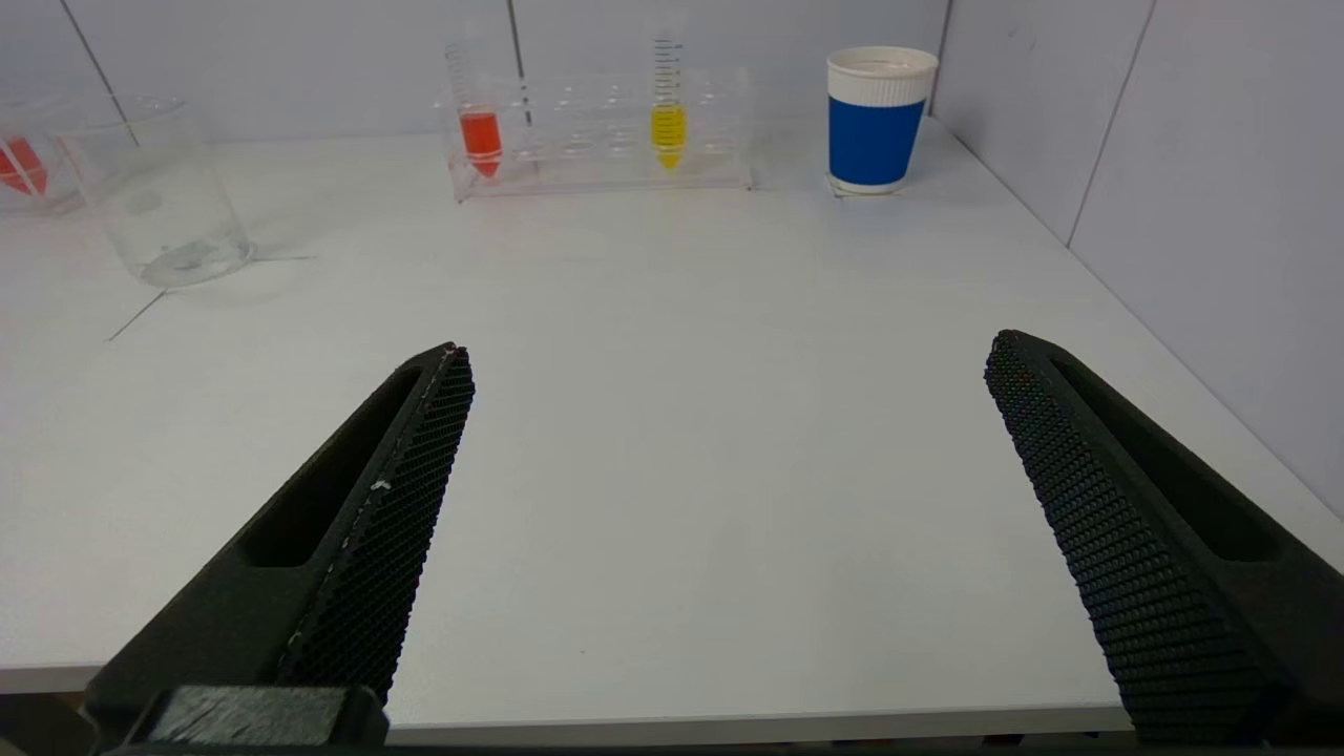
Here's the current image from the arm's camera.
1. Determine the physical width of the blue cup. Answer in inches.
About 2.5in.
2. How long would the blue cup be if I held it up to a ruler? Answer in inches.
About 4.2in.
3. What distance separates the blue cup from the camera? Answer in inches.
About 18.0in.
